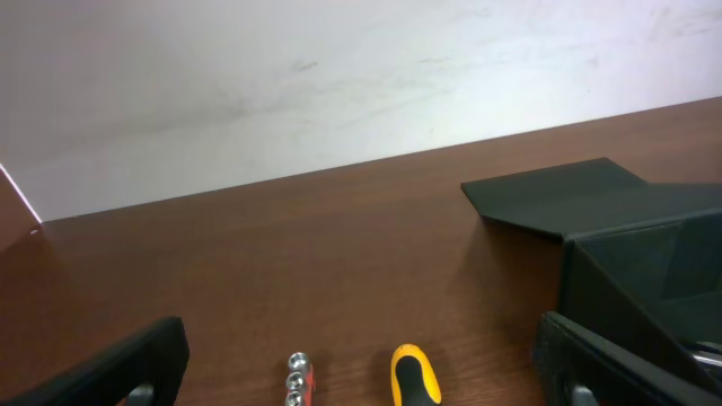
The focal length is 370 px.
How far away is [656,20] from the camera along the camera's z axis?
56.0 centimetres

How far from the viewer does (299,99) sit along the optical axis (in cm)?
57.4

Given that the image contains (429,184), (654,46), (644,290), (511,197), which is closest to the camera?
(644,290)

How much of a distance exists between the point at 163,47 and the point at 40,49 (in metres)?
0.168

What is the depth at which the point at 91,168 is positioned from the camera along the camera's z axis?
0.596m

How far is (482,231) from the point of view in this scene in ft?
1.341

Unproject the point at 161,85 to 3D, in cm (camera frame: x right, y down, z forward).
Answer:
(-30.2, -17.9, 54.7)

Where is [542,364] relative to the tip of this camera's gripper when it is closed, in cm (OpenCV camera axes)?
(4.6, 0.7, -0.4)

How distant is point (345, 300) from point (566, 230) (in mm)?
199

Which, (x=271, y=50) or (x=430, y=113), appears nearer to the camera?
(x=271, y=50)

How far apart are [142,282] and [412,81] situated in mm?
465

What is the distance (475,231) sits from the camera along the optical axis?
0.411 metres

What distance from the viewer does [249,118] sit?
0.581m

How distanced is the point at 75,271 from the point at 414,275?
0.443m

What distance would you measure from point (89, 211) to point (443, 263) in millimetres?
617

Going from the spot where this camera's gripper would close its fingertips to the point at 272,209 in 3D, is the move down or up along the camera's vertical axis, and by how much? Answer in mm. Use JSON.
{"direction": "up", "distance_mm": 26}

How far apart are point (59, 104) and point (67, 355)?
399 mm

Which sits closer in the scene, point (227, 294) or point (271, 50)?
point (227, 294)

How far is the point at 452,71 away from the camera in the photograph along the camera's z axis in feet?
1.881

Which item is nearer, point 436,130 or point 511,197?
point 511,197

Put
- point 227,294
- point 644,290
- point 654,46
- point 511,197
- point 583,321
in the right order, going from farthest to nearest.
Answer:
point 654,46 > point 511,197 > point 227,294 > point 644,290 > point 583,321

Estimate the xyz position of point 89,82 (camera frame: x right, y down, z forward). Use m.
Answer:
(-0.404, -0.180, 0.537)

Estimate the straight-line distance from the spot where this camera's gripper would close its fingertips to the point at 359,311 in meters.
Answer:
0.248

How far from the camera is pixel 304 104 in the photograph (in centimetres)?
57.8

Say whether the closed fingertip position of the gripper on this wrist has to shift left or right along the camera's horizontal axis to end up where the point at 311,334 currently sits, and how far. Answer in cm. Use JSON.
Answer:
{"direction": "left", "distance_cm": 4.3}

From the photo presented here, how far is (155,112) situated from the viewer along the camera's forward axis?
1.849ft

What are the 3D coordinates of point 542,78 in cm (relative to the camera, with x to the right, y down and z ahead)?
(29.1, -20.4, 59.0)
